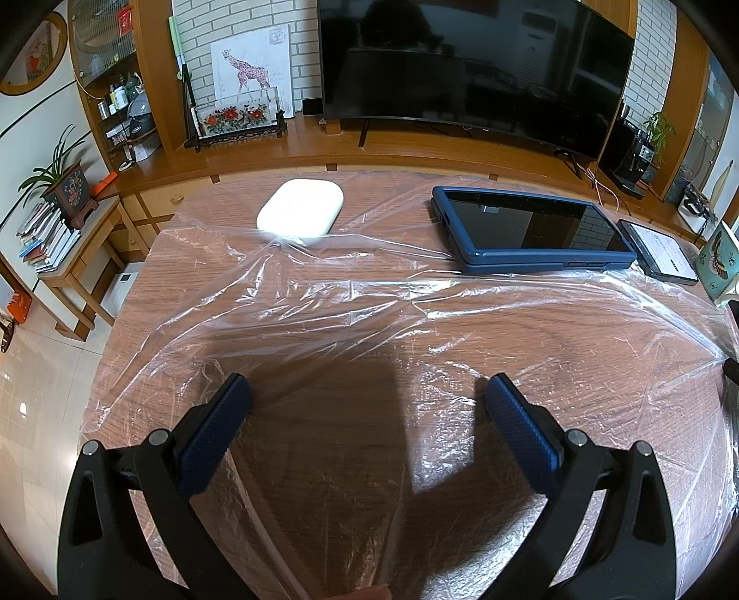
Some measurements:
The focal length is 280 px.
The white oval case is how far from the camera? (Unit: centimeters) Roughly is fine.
15 cm.
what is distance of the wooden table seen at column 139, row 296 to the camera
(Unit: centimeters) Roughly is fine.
14 cm.
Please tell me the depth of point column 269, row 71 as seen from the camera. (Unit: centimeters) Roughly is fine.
92 cm.
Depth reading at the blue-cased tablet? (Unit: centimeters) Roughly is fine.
15 cm.
